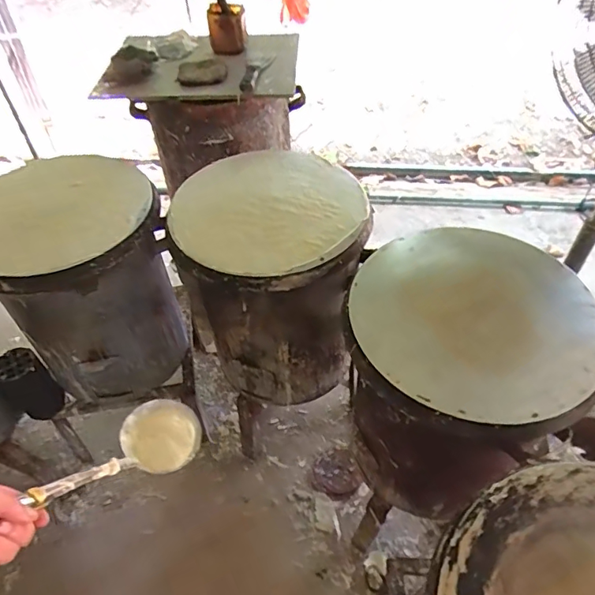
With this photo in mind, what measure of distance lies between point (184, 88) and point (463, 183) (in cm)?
179.1

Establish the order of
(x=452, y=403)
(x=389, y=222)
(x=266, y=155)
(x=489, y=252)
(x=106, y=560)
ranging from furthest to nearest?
1. (x=389, y=222)
2. (x=106, y=560)
3. (x=266, y=155)
4. (x=489, y=252)
5. (x=452, y=403)

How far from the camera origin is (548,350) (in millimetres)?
714

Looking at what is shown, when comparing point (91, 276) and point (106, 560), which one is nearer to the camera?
point (91, 276)

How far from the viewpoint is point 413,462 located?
2.878 feet

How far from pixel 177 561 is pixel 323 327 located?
799mm

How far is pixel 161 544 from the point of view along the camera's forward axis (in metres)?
1.310

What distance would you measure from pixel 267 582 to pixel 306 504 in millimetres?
224

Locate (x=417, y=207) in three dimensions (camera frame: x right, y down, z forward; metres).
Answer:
(0.552, -0.412, 2.248)

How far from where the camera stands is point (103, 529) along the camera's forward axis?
1316mm

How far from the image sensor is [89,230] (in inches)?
40.48

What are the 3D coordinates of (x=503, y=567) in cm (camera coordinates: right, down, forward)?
(23.1, 30.3, 52.8)

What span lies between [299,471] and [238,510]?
0.682 feet

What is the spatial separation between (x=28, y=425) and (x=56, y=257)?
2.501ft

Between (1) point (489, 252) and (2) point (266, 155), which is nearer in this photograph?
(1) point (489, 252)

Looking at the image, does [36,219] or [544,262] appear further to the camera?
[36,219]

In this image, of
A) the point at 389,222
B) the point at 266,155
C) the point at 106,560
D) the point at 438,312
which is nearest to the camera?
the point at 438,312

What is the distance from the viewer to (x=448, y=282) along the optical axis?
82.7 centimetres

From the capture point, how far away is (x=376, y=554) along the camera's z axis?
1.260 metres

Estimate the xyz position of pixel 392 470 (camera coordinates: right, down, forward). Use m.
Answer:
(0.189, 0.344, 0.945)

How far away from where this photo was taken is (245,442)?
1349 millimetres

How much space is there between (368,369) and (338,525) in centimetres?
79.4

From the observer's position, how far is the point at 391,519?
1.308m
